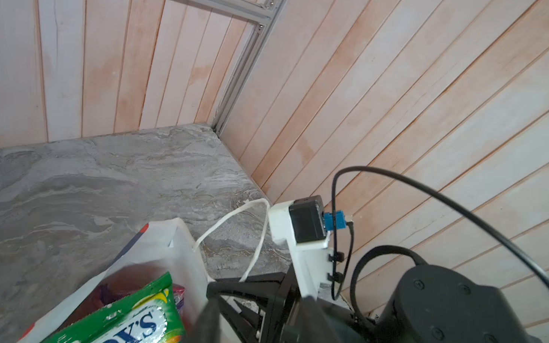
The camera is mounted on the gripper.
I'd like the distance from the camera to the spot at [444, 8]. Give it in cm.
approximately 50.3 cm

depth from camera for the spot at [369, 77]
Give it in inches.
approximately 23.8 in

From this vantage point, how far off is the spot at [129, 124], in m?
approximately 0.641 m

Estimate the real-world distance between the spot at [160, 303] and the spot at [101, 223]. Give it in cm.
approximately 29.6 cm

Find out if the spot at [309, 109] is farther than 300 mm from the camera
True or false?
true

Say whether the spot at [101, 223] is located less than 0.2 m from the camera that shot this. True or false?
false

